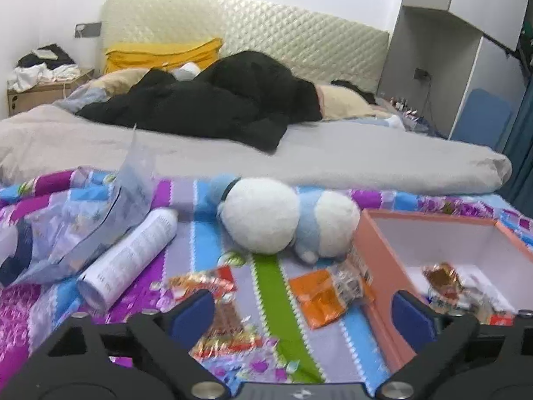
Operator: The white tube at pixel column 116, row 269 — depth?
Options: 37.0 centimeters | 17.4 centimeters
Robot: 37.0 centimeters
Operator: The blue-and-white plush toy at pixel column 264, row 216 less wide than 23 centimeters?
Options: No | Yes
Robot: Yes
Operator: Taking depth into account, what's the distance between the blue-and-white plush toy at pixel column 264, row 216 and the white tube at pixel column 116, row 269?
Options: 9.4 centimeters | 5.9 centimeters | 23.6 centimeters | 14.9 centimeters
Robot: 23.6 centimeters
